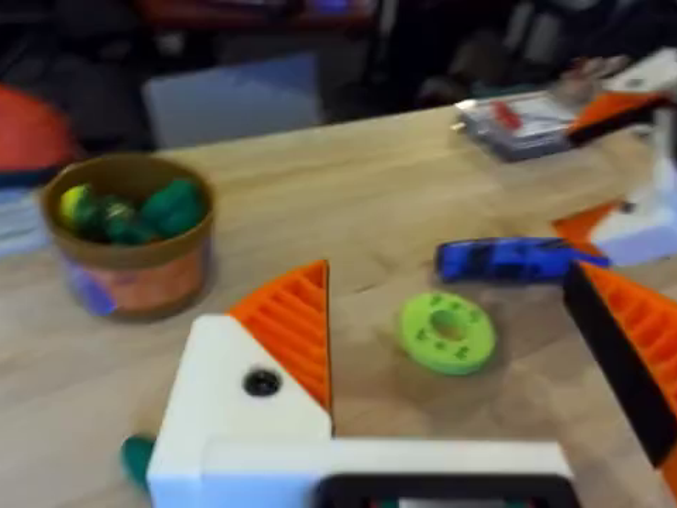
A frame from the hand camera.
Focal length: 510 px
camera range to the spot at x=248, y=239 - 558 millimetres.
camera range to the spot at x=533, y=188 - 729 millimetres.
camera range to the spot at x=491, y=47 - 2601 millimetres.
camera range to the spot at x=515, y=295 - 555 millimetres.
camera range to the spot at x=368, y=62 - 2928 millimetres.
